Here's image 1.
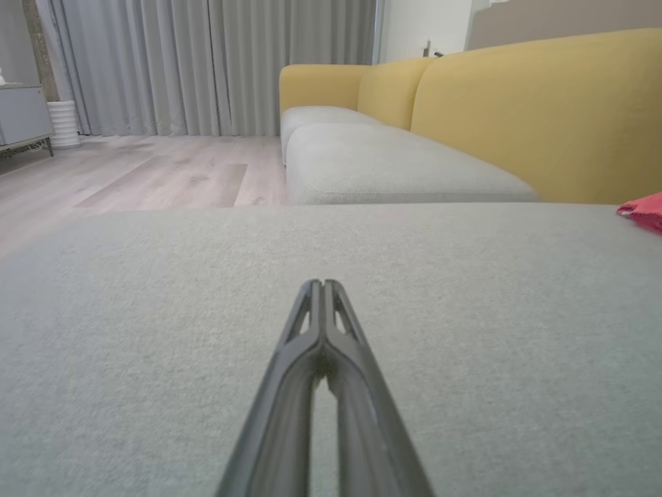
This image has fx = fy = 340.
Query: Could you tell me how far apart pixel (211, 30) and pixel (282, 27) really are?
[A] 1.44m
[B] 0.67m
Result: B
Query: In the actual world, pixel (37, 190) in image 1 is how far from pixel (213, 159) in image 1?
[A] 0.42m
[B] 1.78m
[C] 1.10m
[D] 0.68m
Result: C
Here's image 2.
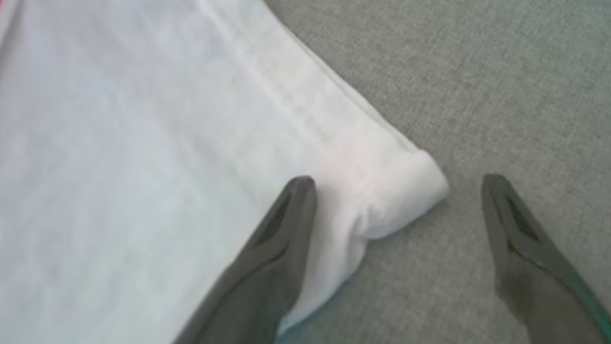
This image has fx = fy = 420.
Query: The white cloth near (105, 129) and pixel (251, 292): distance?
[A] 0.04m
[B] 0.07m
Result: B
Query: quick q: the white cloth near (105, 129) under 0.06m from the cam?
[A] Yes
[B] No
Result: B
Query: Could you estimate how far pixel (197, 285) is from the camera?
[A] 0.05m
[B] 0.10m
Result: B
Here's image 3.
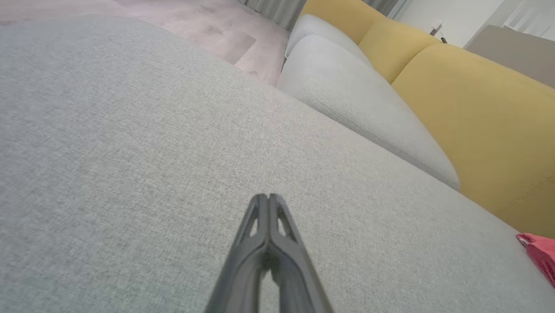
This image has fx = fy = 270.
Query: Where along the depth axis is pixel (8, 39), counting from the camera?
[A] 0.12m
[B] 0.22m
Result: B
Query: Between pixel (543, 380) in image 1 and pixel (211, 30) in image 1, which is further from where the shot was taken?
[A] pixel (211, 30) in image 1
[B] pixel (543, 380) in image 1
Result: A
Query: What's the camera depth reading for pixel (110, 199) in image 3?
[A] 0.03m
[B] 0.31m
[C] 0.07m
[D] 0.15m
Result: D
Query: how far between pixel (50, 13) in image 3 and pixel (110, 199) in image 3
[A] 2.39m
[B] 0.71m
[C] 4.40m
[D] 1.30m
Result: D
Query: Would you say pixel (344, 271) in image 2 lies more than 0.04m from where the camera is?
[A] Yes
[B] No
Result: A
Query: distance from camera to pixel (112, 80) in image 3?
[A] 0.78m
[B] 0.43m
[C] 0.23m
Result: C
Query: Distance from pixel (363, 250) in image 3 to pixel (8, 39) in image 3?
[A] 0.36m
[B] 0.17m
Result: A
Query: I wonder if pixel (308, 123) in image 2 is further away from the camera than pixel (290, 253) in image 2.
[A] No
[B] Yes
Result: B
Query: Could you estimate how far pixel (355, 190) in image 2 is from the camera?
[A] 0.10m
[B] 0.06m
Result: A
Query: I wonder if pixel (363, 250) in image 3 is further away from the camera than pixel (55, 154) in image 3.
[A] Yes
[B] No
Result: A
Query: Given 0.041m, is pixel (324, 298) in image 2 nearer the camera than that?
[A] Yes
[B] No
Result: B
